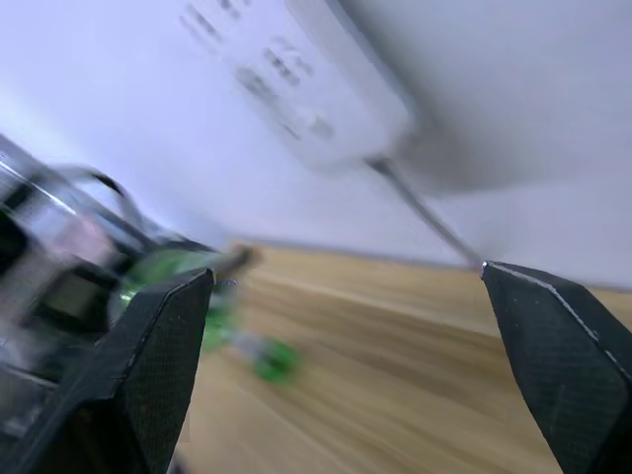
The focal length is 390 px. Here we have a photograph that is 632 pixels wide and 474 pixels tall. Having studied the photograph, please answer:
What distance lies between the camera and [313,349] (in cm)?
44.8

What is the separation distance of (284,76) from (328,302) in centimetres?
31.4

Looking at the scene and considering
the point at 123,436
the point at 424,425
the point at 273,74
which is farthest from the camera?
the point at 424,425

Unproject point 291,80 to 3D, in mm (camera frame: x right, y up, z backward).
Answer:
(-14, 91, -218)

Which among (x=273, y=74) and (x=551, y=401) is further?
(x=273, y=74)

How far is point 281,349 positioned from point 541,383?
0.425m

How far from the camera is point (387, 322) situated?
40.6 centimetres

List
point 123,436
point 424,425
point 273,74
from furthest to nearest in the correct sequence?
point 424,425 → point 273,74 → point 123,436

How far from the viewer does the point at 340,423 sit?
1.206ft

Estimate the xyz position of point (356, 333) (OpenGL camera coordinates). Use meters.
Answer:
(0.044, -0.100, -0.422)

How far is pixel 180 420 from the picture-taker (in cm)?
7.9

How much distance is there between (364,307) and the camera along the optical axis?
1.434 feet

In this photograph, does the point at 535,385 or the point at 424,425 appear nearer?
the point at 535,385

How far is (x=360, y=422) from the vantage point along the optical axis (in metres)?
0.355

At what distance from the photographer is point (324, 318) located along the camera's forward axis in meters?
0.468

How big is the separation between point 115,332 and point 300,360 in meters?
0.399

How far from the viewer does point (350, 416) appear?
1.198 feet

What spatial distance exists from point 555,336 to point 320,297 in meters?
0.429

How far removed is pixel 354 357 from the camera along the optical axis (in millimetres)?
405

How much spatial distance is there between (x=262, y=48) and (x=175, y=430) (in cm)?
19.5

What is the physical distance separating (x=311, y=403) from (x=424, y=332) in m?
0.139

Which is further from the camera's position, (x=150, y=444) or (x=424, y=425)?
(x=424, y=425)

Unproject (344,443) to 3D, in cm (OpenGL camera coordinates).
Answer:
(2.5, -18.4, -35.2)
